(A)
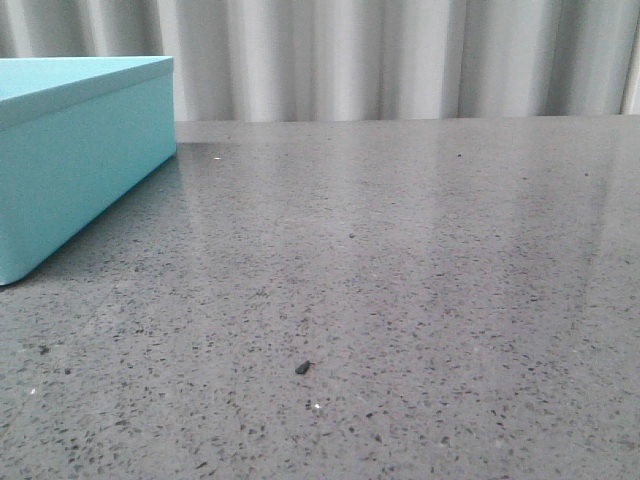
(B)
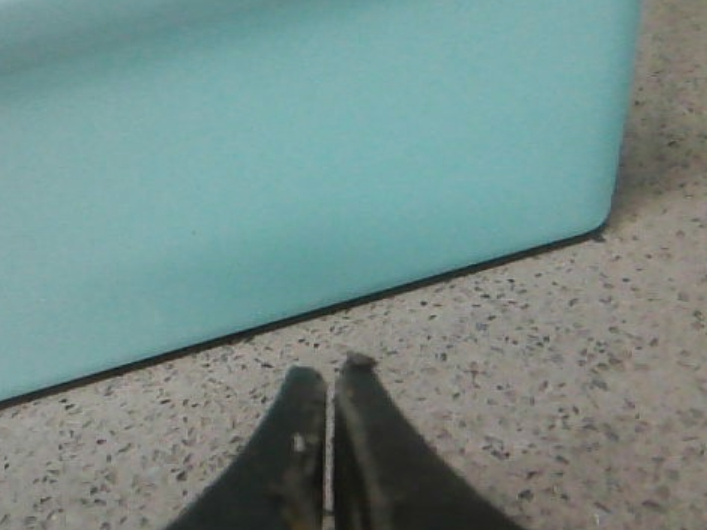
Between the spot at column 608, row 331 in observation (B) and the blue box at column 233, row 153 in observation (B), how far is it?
~0.099 metres

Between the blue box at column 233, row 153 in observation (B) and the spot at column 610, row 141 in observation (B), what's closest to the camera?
The blue box at column 233, row 153 in observation (B) is nearer the lens.

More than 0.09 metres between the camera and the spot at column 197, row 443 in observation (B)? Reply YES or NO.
YES

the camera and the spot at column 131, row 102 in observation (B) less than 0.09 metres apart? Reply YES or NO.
NO

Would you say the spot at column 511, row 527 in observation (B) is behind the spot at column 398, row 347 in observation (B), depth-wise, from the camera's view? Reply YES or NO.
NO

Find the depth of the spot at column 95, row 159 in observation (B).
Looks like 0.154 metres.

